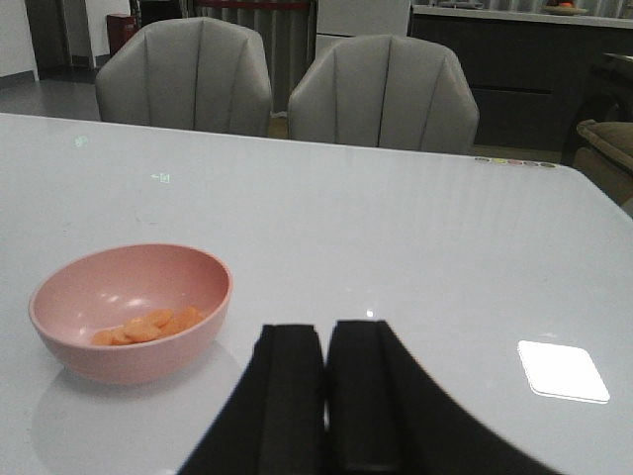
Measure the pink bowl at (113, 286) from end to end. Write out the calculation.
True size ≈ 12.6 cm
Edges: (38, 331), (228, 297)
Size in the image = √((228 - 38)² + (331 - 297)²) = 193 px
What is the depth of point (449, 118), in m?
1.20
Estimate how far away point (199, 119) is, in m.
1.40
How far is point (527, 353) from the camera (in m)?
0.40
